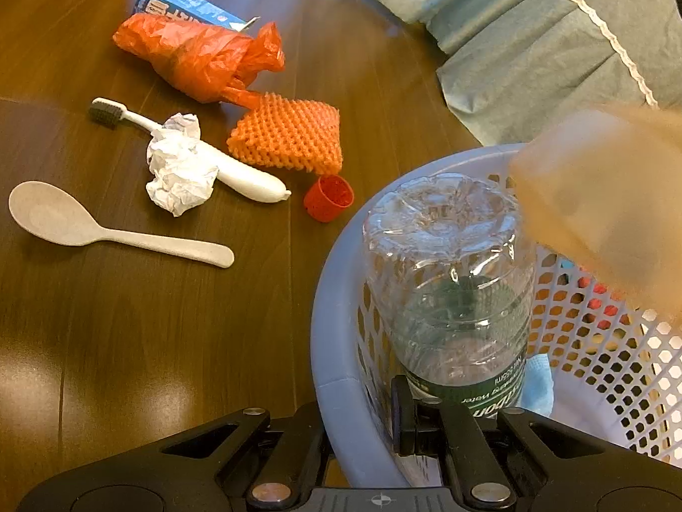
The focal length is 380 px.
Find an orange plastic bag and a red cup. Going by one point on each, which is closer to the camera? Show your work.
Orange plastic bag: pixel (210, 62), depth ≈ 22.7 cm
Red cup: pixel (330, 195), depth ≈ 29.9 cm
Depths: 22.7 < 29.9
Closer: orange plastic bag
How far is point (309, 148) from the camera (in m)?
0.271
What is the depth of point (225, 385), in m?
0.191
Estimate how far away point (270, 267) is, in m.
0.243
